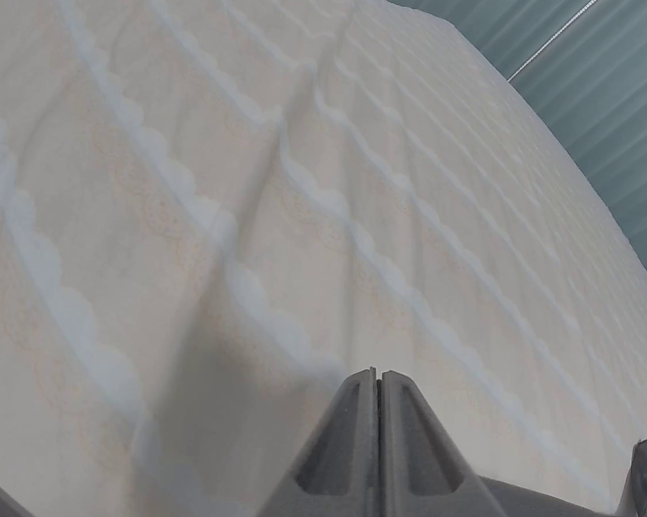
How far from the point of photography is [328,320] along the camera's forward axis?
15.5cm

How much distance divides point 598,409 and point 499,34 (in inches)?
55.22

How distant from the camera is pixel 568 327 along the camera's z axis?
0.874ft

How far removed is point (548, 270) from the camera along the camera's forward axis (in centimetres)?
29.6

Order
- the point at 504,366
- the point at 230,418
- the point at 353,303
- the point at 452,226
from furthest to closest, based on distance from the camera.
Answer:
the point at 452,226 → the point at 504,366 → the point at 353,303 → the point at 230,418

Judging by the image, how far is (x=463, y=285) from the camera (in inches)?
8.43

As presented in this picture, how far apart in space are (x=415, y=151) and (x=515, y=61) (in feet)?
4.05

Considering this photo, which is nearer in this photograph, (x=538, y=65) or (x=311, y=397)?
(x=311, y=397)

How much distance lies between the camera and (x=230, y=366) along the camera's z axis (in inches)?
5.01

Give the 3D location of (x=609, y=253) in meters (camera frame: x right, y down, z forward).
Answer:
(0.649, 0.007, 0.502)

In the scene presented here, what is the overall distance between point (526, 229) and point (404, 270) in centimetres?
22.7

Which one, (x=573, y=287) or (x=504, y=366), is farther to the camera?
(x=573, y=287)

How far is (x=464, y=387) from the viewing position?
174mm

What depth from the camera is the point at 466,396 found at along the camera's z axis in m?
0.17

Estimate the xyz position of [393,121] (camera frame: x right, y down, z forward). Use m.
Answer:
(0.066, -0.135, 0.271)

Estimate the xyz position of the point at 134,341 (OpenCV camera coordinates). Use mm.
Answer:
(-77, 35, 114)

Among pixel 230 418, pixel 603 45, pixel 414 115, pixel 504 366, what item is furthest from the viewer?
pixel 603 45

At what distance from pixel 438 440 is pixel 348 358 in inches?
3.51

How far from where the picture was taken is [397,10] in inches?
20.60

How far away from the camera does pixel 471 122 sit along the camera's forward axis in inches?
15.02

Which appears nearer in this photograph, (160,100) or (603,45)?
(160,100)

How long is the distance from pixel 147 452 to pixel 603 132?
5.197 feet

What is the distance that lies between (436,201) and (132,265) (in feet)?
0.73
